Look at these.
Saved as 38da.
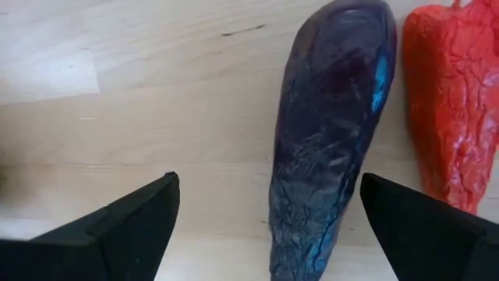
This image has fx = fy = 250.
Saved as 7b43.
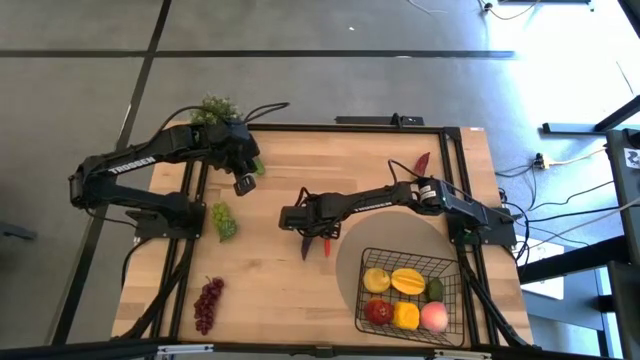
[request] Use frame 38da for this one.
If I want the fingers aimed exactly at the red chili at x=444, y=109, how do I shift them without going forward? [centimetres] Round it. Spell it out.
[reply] right: six centimetres and up: four centimetres
